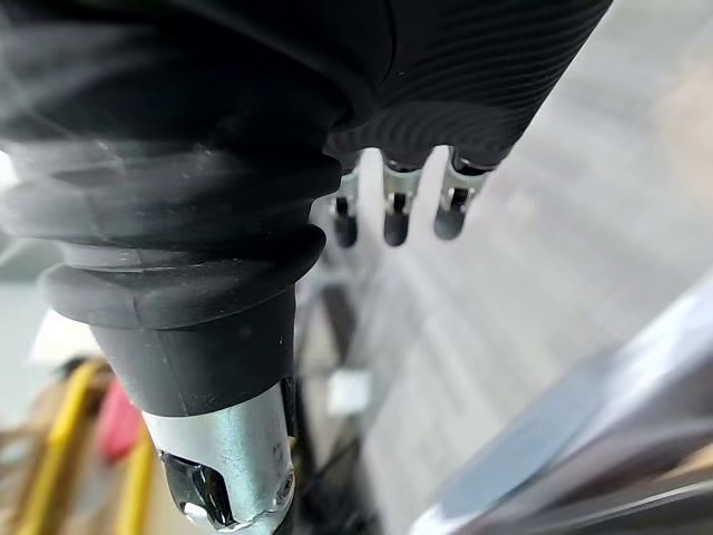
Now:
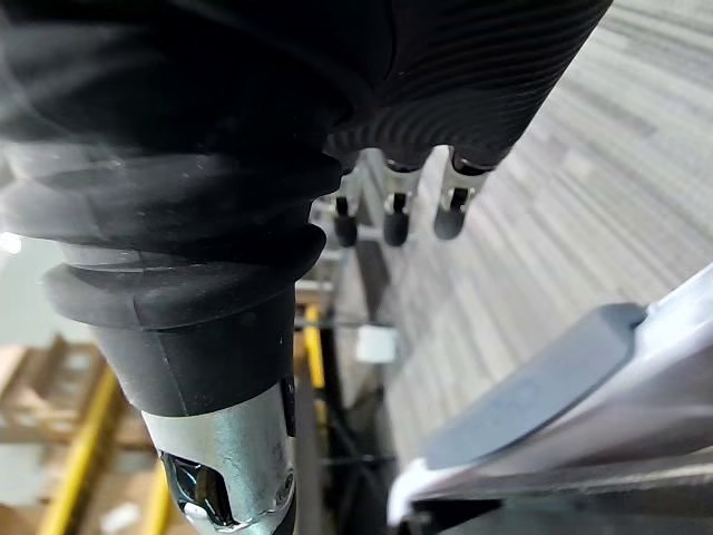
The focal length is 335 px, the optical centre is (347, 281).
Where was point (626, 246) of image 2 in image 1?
[570, 279]
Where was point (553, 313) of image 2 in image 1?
[517, 344]
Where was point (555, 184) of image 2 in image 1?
[501, 228]
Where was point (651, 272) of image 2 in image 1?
[595, 300]
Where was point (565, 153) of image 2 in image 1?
[506, 201]
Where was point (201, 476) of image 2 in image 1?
on the gripper
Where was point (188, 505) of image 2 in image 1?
on the gripper
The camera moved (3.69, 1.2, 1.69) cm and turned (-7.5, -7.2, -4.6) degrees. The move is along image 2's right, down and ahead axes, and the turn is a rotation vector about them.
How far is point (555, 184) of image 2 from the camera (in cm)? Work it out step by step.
In image 1: (501, 228)
Lens distortion: small
Without the rotation = (501, 228) rotated by (7.5, 7.2, 4.6) degrees = (567, 192)
Shift in x = 567 - 555 = 12 px
Pixels from centre = 567 - 347 = 220 px
Depth = (focal length * move right - pixels from centre * move ahead) / shift = (335 * 3.69 - 220 * 1.69) / 12 = (1236.15 - 371.8) / 12 = 864.35 / 12 = 72.0 cm
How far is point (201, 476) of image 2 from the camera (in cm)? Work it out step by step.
In image 1: it moves with the camera, so can't triangulate
Estimated depth: about 8.4 cm
